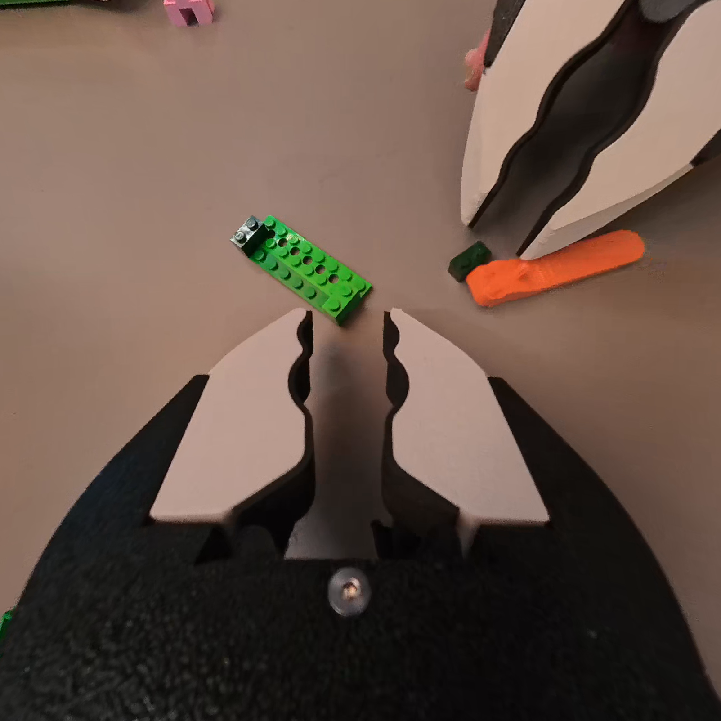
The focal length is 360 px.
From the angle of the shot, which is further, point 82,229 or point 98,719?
point 82,229

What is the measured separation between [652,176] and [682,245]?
0.197 ft

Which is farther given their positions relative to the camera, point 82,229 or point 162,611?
point 82,229

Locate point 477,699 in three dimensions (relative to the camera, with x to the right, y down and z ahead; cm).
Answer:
(1.3, 3.8, 4.4)

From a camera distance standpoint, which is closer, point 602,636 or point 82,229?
point 602,636

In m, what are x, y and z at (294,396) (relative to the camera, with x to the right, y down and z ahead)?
(-0.017, 0.009, 0.091)

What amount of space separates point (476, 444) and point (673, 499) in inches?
4.42

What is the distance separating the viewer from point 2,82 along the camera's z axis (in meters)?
0.213

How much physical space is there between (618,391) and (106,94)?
1.029 ft

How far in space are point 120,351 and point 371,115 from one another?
0.175m

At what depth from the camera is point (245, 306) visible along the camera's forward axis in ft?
0.552

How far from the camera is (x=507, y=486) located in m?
0.071

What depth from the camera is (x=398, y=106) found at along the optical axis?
7.29 inches

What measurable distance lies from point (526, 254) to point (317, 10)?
0.199 metres

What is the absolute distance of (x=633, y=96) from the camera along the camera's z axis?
6.89 inches

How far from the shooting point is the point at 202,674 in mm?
44

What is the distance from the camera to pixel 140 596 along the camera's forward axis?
0.173 feet

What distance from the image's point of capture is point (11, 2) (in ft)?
0.727

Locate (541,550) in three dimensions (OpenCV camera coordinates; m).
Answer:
(0.029, 0.030, 0.061)

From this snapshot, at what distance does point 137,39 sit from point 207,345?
21.4 centimetres

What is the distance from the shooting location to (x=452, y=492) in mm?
69
